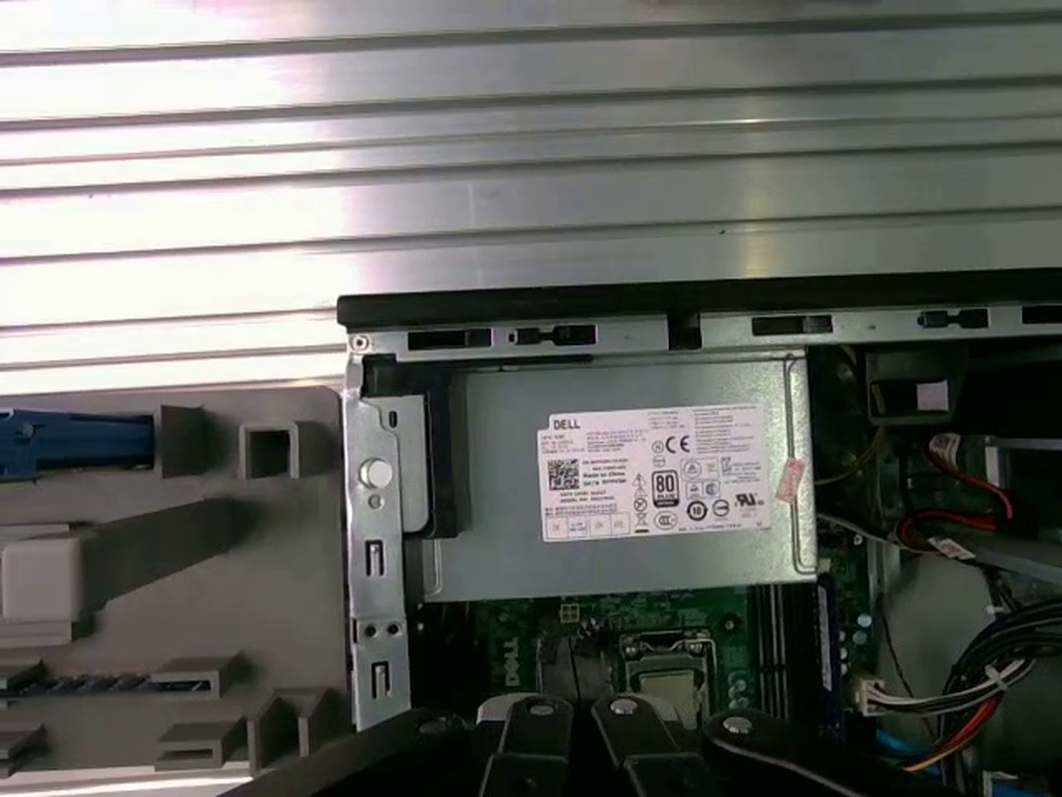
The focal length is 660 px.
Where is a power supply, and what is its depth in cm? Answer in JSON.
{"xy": [614, 482], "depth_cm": 22.1}
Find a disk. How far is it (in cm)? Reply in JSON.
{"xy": [75, 439], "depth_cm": 27.6}
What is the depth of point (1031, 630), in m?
0.308
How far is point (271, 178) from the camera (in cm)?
37.9
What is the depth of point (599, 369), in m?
0.221
